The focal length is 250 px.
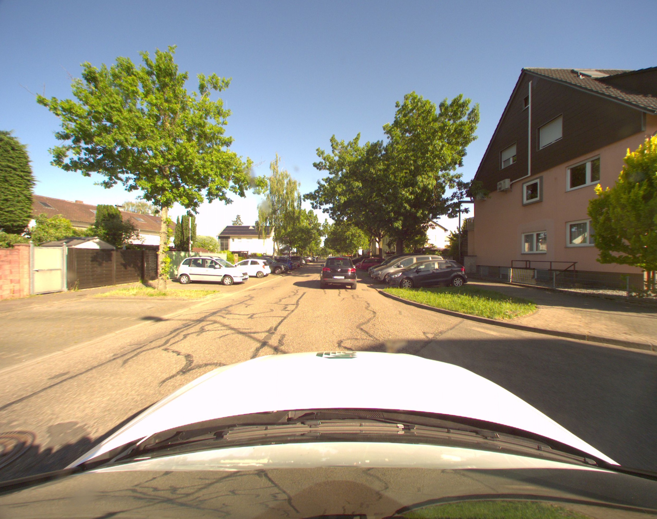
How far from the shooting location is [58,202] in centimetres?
2936

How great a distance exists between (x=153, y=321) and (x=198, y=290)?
21.3 ft

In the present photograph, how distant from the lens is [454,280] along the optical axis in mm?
12300

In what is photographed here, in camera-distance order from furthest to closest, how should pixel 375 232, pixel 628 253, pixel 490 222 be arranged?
pixel 375 232, pixel 490 222, pixel 628 253

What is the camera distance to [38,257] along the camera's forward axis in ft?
30.6

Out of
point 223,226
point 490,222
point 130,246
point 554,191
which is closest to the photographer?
point 554,191

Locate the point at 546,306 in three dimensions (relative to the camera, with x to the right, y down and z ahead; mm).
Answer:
(6237, 1400, 7176)

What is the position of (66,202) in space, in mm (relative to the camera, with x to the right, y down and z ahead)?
(-32841, -6752, 30295)

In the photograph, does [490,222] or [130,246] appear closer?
[130,246]

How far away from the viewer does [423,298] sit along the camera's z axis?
28.5 feet

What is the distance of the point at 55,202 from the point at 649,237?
47.5 m

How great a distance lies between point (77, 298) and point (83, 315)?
3.61 meters

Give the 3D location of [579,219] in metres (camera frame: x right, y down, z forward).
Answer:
(12.28, -1.87, 12.24)

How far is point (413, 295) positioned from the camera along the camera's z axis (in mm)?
9855

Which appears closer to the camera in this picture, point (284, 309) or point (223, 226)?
point (284, 309)

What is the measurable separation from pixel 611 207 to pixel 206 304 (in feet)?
46.3

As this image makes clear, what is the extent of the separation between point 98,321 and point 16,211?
1335 centimetres

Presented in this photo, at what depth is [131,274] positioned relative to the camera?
13.5 meters

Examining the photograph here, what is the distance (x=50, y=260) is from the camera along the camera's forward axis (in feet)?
31.9

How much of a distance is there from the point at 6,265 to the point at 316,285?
11.7m

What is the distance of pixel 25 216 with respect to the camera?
536 inches

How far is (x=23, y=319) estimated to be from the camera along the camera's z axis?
6.57 metres

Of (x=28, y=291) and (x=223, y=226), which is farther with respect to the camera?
(x=223, y=226)
